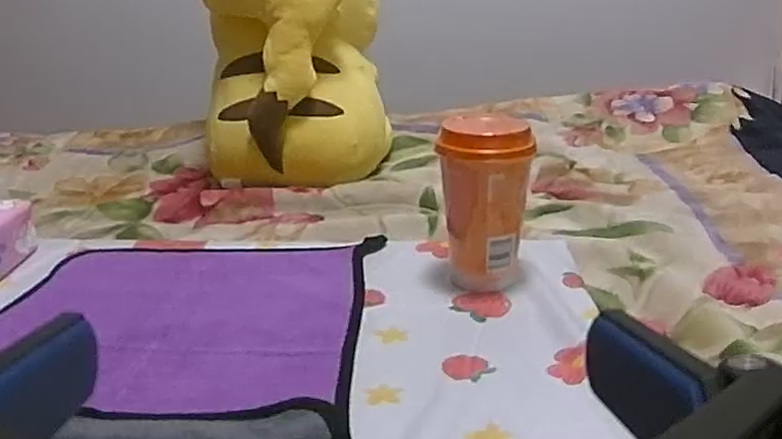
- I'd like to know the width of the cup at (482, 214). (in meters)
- It measures about 0.070 m.
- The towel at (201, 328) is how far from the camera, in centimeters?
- Close to 54.9 cm.
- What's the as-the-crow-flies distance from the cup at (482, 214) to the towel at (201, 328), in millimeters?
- Best guess: 235 mm.
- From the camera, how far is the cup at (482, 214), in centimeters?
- Around 57.5 cm.
